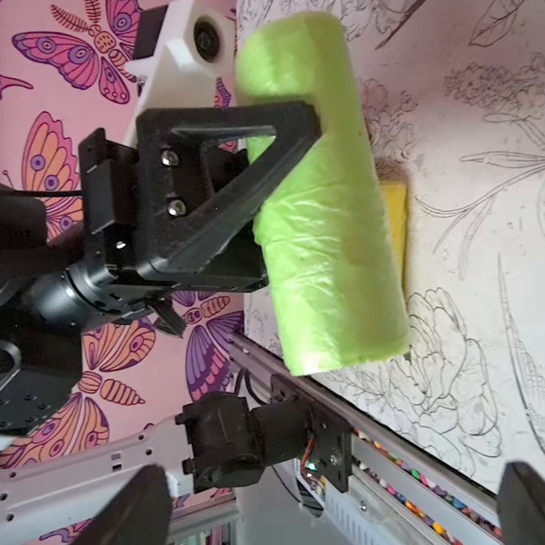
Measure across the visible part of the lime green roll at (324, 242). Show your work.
Real span ≈ 12.8 cm
Edge pixels: (281, 20), (349, 365)
Span in pixels = √((349 − 281)² + (365 − 20)²) = 352 px
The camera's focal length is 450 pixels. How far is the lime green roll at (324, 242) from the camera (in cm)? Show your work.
Depth = focal length × real span ÷ span in pixels = 450 × 12.8 ÷ 352 = 16.4 cm
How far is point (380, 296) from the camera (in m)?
0.168
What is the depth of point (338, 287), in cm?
16.4
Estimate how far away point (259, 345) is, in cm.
72.1
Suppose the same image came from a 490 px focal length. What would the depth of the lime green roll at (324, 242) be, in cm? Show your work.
Depth = focal length × real span ÷ span in pixels = 490 × 12.8 ÷ 352 = 17.8 cm
